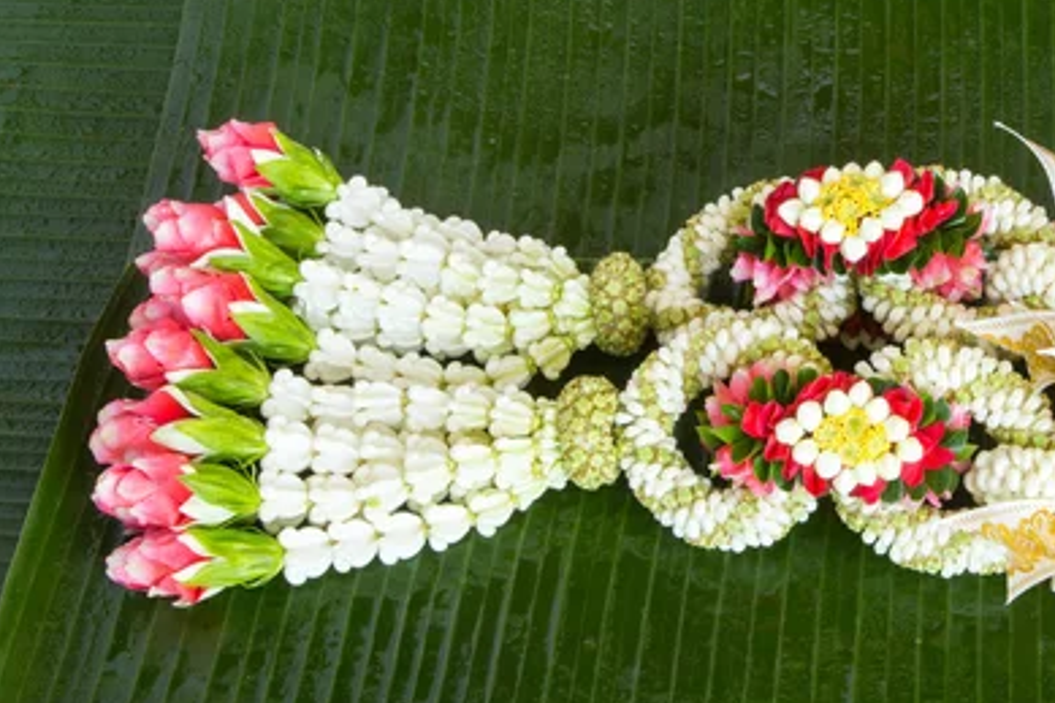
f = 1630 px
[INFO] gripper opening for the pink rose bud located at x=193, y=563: 1 inch
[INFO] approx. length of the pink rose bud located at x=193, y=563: 2 inches
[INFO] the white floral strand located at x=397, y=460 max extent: 4 inches
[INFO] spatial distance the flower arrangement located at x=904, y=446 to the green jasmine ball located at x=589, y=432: 4 inches
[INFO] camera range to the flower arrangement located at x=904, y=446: 20 inches
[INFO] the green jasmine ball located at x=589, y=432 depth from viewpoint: 21 inches
